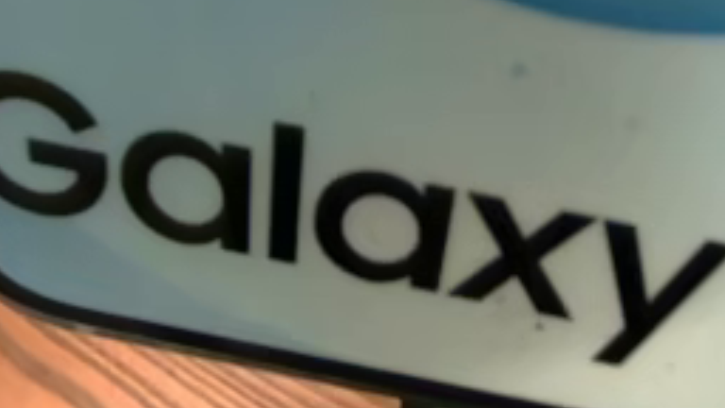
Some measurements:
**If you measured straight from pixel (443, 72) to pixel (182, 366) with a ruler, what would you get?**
39 cm

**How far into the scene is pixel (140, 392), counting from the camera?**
42 cm

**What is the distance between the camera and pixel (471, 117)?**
4 cm

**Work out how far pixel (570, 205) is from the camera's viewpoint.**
4 cm

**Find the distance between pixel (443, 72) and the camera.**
4 cm

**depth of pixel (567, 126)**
4 cm

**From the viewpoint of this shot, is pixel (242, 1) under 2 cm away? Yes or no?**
no

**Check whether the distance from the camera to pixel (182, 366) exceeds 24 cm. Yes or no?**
yes

